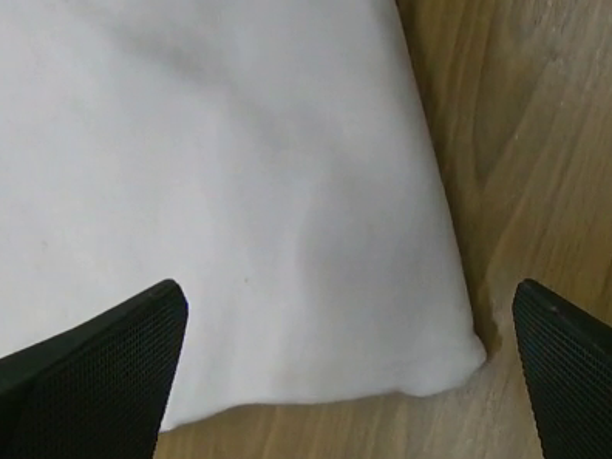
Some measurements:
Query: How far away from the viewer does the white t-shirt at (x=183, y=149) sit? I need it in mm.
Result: 223 mm
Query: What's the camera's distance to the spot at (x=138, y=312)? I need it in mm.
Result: 126 mm
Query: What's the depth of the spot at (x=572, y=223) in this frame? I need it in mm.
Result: 177 mm
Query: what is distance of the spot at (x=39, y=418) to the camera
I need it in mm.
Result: 90 mm
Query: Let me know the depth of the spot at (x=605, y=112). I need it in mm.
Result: 171 mm
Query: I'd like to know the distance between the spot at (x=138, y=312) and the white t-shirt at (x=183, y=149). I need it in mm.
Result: 108 mm
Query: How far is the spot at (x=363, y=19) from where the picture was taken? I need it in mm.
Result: 195 mm
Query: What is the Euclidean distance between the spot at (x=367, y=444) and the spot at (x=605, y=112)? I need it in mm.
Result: 136 mm
